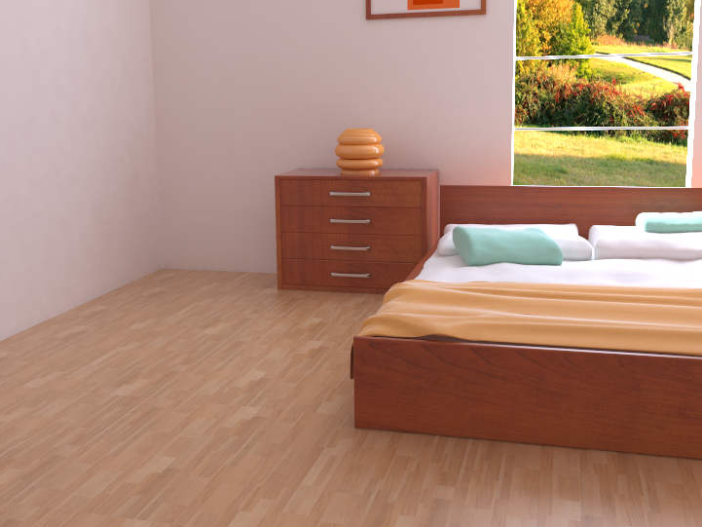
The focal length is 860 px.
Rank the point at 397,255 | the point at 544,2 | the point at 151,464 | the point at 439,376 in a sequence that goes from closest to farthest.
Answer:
the point at 151,464
the point at 439,376
the point at 397,255
the point at 544,2

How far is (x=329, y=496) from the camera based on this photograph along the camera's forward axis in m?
2.30

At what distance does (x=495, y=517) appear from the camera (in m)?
2.19

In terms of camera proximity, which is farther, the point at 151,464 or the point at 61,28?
the point at 61,28

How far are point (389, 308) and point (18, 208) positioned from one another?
1.88 m

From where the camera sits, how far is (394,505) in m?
2.25

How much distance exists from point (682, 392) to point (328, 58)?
2932 mm

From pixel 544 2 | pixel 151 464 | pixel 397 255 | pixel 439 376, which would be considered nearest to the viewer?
pixel 151 464

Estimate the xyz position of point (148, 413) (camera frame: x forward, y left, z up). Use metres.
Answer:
(2.88, 0.68, -0.50)

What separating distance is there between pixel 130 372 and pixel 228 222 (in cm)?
193

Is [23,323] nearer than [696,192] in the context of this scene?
Yes

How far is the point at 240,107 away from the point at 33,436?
2.72 metres

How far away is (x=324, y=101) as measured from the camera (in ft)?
15.9

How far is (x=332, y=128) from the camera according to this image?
486 cm

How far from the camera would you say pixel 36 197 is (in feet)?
13.0

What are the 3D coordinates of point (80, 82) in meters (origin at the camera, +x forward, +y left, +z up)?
(4.28, 1.37, 0.92)

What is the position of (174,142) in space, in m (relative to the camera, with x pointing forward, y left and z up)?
(5.10, 1.06, 0.72)

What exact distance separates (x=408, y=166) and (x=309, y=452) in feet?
8.27

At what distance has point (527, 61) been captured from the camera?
6.51m

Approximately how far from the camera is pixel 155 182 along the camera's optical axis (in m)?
5.14

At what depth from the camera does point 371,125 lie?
4804 mm

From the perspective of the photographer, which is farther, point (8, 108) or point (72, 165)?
point (72, 165)

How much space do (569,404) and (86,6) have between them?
10.3ft
